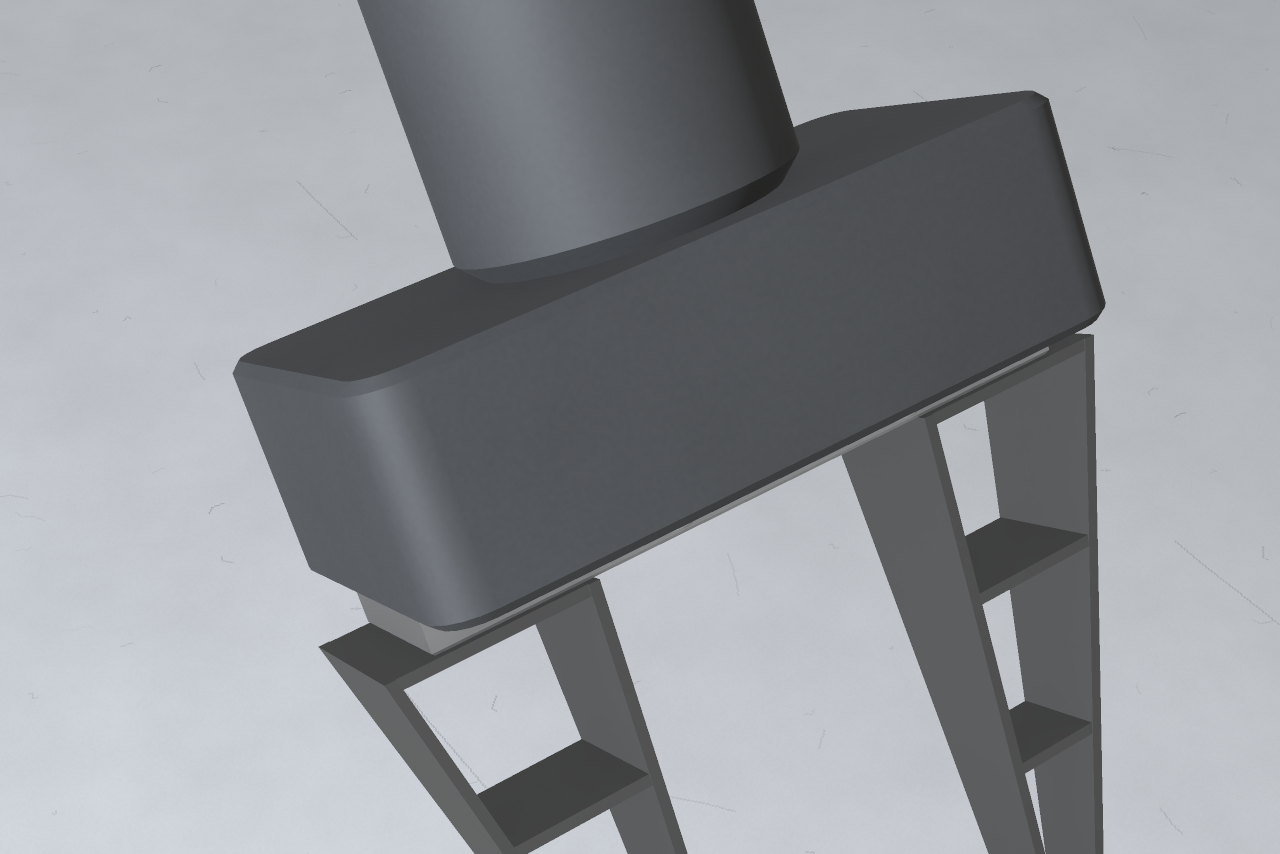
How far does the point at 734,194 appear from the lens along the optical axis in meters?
0.24

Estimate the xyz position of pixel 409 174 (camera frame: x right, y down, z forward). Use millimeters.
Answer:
(-87, -95, 756)

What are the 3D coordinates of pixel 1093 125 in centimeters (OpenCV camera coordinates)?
(17.7, -11.7, 78.2)

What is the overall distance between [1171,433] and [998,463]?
38.5 cm

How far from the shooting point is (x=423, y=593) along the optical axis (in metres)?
0.22

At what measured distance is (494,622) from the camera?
24.1cm

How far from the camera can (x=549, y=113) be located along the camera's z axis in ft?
0.76

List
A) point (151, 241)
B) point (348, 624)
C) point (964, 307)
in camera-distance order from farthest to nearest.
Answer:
point (151, 241) > point (348, 624) > point (964, 307)

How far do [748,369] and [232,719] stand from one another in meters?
0.38

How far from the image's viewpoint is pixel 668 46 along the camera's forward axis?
0.23 metres

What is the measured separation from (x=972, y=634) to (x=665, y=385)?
0.236ft

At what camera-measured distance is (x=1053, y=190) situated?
9.96 inches

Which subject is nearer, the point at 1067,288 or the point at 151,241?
the point at 1067,288

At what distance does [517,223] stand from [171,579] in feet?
1.33

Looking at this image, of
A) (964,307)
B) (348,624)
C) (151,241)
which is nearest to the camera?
(964,307)

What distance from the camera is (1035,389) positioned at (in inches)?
11.34

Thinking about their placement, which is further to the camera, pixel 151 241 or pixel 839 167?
pixel 151 241

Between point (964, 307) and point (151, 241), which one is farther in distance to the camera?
point (151, 241)

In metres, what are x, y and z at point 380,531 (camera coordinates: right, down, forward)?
(-0.029, 0.012, 0.227)

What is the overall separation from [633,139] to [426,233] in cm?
50.7

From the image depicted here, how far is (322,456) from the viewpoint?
23.6 centimetres

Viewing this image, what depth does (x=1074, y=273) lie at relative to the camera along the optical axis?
10.05 inches

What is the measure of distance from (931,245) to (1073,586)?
0.07m
